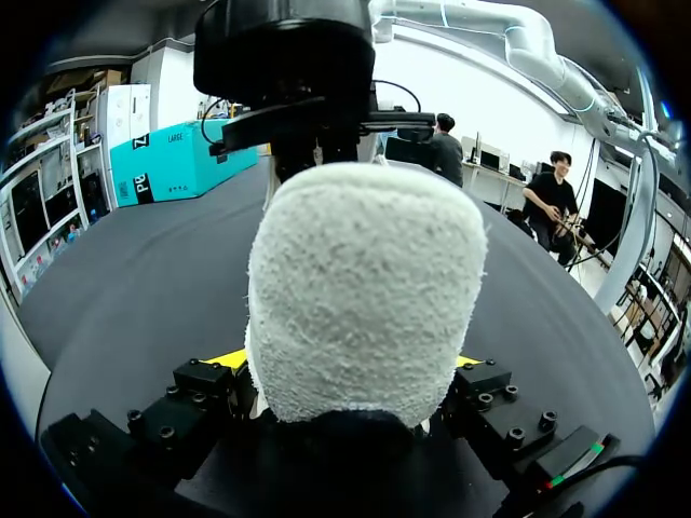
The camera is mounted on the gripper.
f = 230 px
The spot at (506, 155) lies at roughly 106 inches from the camera.
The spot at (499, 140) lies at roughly 105 inches from the camera.
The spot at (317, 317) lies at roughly 2 inches from the camera.
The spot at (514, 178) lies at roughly 101 inches from the camera.
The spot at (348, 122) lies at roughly 4 inches from the camera.
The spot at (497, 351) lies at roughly 5 inches from the camera.
